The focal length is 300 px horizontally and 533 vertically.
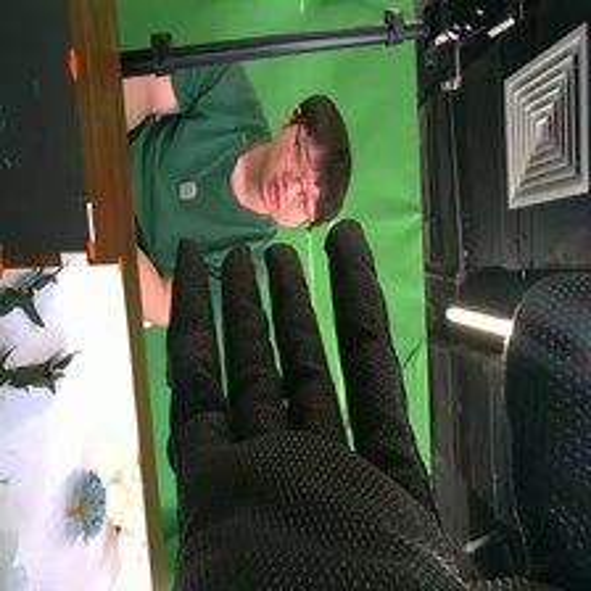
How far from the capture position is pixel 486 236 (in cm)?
209.8

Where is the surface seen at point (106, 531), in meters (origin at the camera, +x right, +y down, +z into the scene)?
(-0.202, 0.142, 0.312)

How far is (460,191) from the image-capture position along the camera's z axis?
91.01 inches

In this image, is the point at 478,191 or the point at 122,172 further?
the point at 478,191

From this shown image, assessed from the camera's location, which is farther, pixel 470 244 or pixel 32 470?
pixel 470 244

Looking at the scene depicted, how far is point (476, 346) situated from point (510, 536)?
0.736 meters

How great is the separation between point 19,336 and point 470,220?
8.301ft

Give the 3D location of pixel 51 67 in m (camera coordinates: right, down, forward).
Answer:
(-0.239, -0.123, 0.286)

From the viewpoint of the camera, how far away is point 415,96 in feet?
4.723

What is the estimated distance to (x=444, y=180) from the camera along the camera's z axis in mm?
2465

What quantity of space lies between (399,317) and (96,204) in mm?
1320

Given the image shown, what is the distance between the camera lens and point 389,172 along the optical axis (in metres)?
1.422

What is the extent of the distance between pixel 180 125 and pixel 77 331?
2.036 ft

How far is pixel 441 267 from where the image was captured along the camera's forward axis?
8.377 feet

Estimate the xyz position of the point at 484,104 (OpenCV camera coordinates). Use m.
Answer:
(1.301, -0.746, 2.070)

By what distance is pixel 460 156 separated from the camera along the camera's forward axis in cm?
229.7

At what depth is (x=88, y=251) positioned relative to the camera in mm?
322

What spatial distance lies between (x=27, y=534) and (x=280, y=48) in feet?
1.487

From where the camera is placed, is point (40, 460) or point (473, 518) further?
point (473, 518)

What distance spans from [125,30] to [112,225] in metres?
1.029

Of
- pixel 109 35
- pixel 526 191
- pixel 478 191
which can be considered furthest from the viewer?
pixel 478 191

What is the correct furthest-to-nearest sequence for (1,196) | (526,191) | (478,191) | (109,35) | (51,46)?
(478,191) → (526,191) → (109,35) → (51,46) → (1,196)

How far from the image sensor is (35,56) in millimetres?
267
